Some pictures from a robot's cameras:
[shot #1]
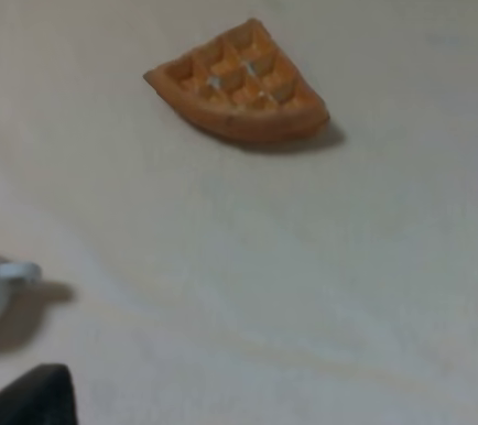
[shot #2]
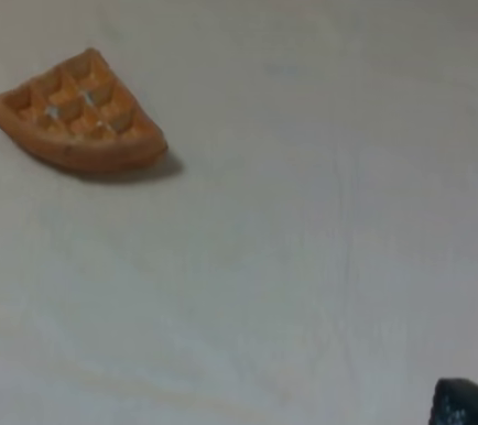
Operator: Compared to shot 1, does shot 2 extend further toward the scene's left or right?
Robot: Right.
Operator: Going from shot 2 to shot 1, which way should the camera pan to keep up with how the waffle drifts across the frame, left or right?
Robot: Right.
